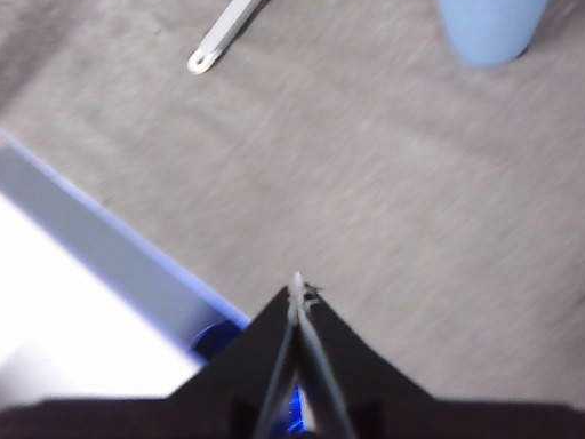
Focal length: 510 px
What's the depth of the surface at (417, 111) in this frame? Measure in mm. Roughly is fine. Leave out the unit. 363
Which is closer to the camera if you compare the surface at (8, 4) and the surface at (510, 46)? surface at (510, 46)
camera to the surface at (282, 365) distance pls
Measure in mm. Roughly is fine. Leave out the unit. 103
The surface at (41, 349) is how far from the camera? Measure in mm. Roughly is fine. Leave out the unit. 414
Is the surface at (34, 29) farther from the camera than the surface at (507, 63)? Yes.
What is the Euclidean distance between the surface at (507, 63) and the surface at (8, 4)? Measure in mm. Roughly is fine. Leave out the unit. 491
